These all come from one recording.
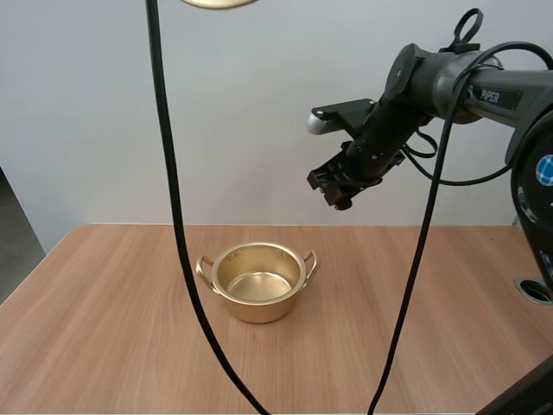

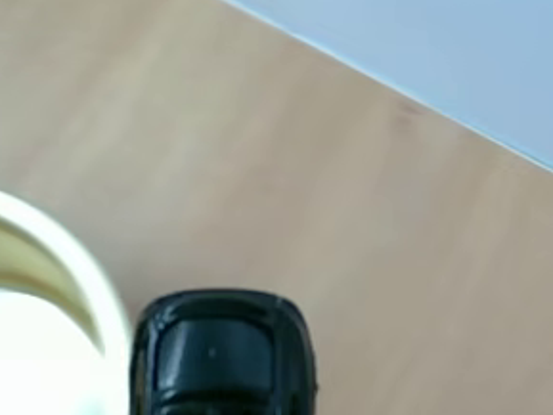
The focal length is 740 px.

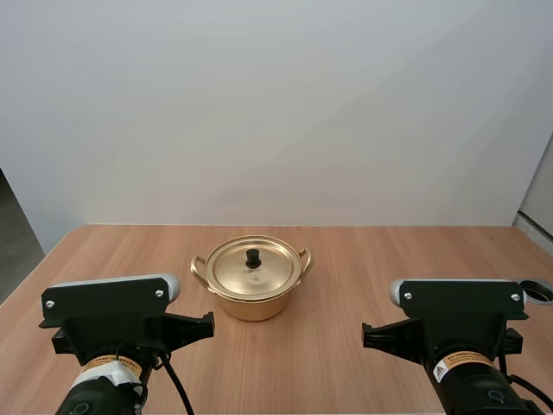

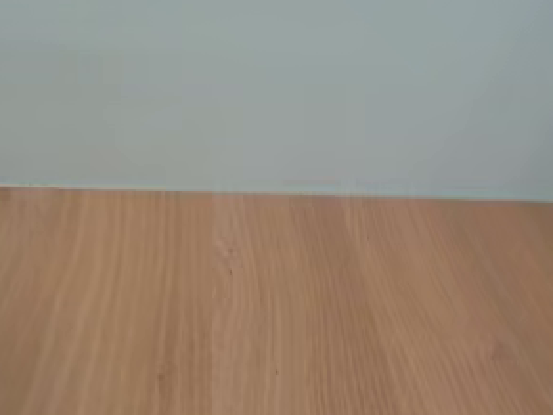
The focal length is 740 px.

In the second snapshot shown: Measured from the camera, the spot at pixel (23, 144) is 0.37 m away.
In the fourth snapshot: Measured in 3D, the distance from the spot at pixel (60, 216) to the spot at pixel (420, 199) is 0.23 m.
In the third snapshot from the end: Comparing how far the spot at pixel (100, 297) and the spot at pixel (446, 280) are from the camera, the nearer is the spot at pixel (100, 297).
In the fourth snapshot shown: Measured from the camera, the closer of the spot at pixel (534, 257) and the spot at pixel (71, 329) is the spot at pixel (71, 329).
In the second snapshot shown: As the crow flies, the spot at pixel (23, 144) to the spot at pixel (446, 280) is 0.21 m.
